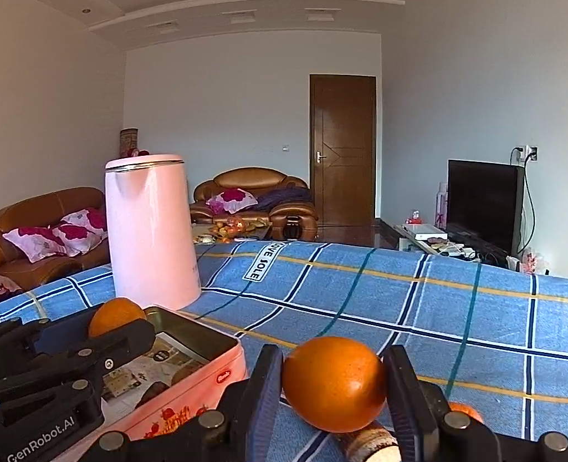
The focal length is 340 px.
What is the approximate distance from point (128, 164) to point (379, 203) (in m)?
4.405

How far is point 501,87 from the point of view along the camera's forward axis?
5.137 ft

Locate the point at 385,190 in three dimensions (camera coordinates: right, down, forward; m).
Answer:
(1.295, -0.535, 4.225)

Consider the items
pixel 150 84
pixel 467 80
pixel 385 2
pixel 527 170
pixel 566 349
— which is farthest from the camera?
pixel 150 84

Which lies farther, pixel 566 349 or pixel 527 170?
pixel 527 170

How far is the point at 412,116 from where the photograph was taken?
10.357 ft

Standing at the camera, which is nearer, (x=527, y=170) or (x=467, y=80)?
(x=527, y=170)

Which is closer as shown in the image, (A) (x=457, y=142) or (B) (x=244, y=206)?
(A) (x=457, y=142)

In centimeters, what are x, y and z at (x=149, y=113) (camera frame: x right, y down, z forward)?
(-186.2, -161.6, 421.0)

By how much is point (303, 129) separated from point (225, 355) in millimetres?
4306

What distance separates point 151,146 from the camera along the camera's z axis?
429.4cm

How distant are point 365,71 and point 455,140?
243.0 centimetres

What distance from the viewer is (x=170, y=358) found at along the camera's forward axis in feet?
1.082

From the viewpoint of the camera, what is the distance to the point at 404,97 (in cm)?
331.2

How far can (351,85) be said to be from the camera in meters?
4.217

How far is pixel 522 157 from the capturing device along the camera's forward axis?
1.394 metres

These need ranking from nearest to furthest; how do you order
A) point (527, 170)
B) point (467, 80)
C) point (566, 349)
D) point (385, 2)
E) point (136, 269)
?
point (566, 349) < point (136, 269) < point (527, 170) < point (467, 80) < point (385, 2)

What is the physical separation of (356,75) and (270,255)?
432.5cm

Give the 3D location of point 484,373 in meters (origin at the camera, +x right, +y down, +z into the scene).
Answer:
(0.189, 0.134, 0.263)

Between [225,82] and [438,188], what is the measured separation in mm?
3033

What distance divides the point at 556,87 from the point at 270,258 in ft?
5.090

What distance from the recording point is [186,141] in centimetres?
429.0

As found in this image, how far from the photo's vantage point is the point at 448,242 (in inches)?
74.38
